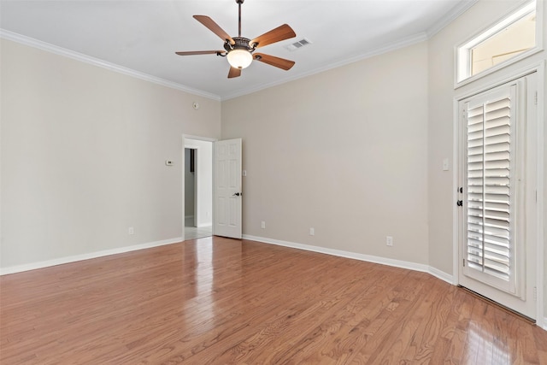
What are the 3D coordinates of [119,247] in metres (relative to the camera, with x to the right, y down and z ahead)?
(-2.61, 1.10, 4.67)

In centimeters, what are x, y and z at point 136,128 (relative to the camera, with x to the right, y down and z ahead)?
(-244, -96, 491)

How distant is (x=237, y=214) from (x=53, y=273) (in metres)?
3.11

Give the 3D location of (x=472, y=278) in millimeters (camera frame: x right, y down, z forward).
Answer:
(2104, 1013, 2926)

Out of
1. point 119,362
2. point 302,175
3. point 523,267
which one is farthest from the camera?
point 302,175

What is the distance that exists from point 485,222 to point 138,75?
5.50m

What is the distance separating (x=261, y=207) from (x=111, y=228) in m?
2.67

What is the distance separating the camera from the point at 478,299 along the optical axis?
278 cm

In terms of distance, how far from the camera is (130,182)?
482cm

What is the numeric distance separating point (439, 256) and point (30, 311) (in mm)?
4415

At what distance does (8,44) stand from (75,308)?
11.5 ft

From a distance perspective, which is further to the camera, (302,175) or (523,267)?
(302,175)

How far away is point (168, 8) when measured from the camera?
10.0 feet

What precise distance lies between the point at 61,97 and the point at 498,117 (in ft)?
17.9

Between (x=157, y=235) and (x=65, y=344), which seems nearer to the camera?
(x=65, y=344)

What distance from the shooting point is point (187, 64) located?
4516mm

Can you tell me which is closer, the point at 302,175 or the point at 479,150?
the point at 479,150

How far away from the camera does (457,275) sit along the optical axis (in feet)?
10.2

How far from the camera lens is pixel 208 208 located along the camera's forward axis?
7766 millimetres

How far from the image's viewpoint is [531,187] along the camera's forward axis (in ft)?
7.71

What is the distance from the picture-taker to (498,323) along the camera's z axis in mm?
2322

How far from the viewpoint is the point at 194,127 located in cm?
583

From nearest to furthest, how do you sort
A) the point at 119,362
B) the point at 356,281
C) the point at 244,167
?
the point at 119,362
the point at 356,281
the point at 244,167
